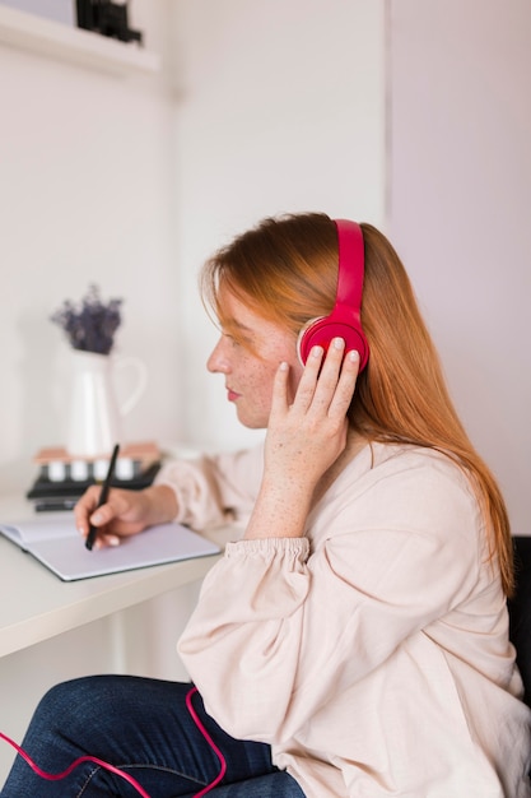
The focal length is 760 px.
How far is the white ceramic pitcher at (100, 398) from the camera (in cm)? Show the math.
Edges: (104, 355), (105, 458)
True span ~ 20.8 cm
Span in the image = sqrt((105 - 104)**2 + (458 - 355)**2) = 103 px
Distance = focal length * true span / span in the image = 760 * 20.8 / 103 = 153.5 cm
